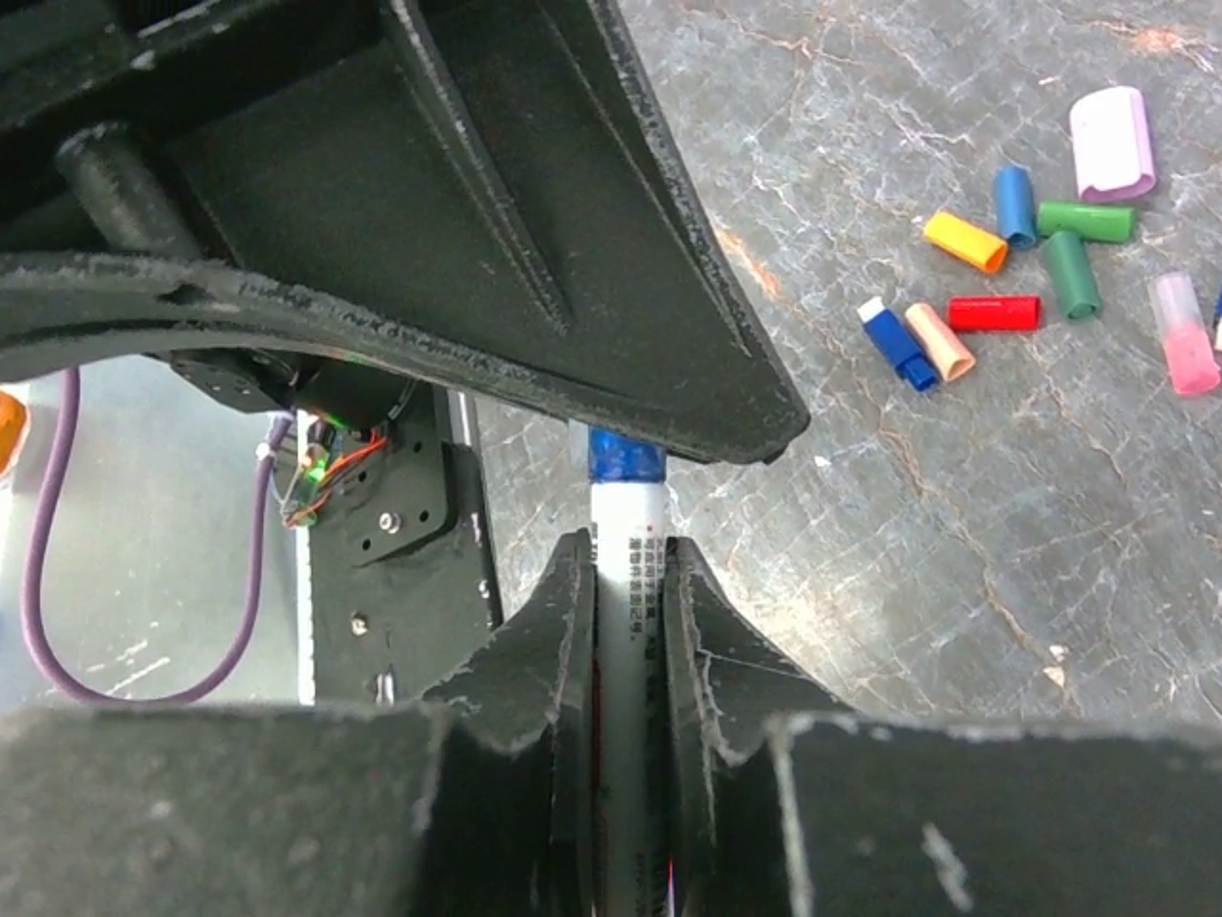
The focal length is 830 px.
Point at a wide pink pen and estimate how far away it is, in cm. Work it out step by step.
Position in the image: (1180, 323)
Edges: (1168, 273), (1199, 394)
Apparent size = √((1199 − 1168)² + (394 − 273)²) = 125 px
Real size ≈ 4.1 cm
Depth = focal length × real size / apparent size = 830 × 4.1 / 125 = 27.2 cm
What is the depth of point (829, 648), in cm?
29.8
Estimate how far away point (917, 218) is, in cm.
33.2
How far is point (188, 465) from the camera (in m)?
0.544
